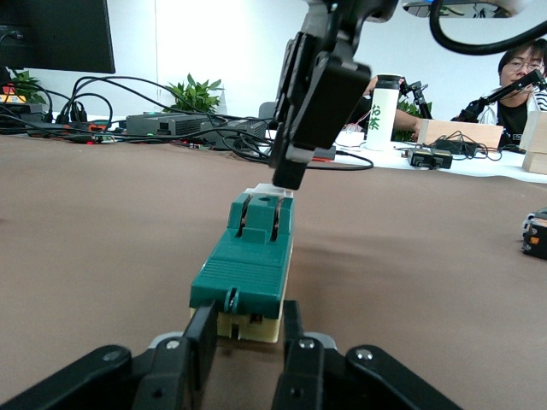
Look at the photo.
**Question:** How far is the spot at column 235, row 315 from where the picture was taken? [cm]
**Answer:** ~15.9 cm

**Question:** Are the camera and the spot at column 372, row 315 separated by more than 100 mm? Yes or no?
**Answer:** yes

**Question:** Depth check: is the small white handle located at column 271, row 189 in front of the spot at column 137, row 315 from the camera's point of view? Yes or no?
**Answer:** no

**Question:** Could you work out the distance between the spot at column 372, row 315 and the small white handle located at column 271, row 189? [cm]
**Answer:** ~12.1 cm

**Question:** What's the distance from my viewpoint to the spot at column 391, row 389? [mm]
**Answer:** ~93 mm

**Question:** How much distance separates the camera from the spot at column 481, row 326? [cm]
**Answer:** ~19.2 cm

